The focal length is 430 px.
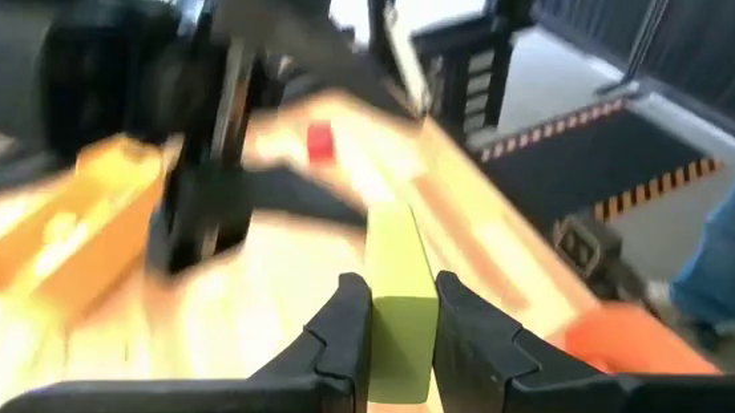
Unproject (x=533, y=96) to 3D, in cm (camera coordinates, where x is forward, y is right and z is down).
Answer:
(205.4, 77.8, -51.6)

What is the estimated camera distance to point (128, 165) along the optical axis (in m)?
0.511

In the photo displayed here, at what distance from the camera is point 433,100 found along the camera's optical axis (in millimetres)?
634

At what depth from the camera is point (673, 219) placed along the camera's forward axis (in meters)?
1.515

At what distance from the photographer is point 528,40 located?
241.9 centimetres

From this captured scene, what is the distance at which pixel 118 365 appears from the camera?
0.386 metres

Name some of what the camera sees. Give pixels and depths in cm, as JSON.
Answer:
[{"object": "lime-green bar", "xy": [400, 298], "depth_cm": 9.0}]

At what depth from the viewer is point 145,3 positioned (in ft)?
0.544

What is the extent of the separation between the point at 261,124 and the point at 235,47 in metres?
0.471

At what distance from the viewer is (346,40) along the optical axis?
163mm

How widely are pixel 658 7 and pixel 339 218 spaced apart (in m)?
2.234

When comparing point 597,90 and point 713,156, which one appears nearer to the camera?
point 713,156

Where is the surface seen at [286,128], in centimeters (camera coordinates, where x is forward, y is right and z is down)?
(61.8, -11.6, -11.2)

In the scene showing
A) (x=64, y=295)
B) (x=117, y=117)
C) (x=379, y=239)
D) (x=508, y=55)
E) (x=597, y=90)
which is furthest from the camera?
(x=597, y=90)

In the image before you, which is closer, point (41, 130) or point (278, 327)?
point (41, 130)

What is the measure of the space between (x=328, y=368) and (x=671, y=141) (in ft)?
6.940

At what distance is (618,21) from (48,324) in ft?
7.853

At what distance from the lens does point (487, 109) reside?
823 mm
